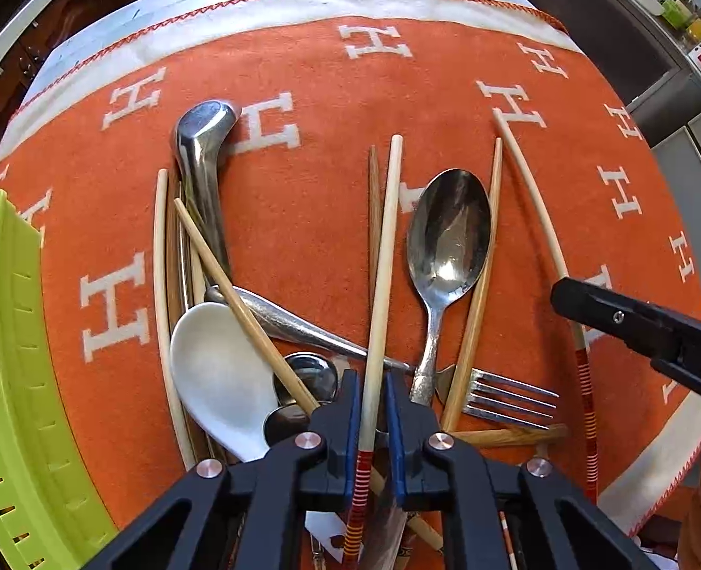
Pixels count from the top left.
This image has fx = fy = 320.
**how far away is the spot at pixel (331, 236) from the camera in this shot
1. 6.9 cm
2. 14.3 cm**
2

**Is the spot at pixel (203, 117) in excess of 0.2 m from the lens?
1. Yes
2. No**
2

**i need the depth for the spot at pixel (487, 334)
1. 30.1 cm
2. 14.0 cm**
2

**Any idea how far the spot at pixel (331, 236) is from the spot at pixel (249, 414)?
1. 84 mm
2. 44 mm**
1

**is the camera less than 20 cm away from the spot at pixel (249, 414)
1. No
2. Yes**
2

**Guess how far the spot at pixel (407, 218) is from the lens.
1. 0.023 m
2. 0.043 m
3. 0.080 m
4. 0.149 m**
4

